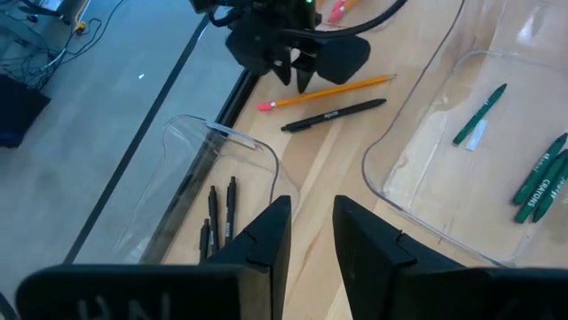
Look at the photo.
The pencil at pixel (267, 106) has a depth from the camera of 43.6 cm.
To be in line with the pen bin at pixel (450, 186), the fingertips should slide 17.2 cm right.
The remaining forward travel before the fingers are even with the pen bin at pixel (450, 186) is 19.5 cm.
Lining my fingers up with the pencil at pixel (267, 106) takes a sideways move of 4.0 cm left.
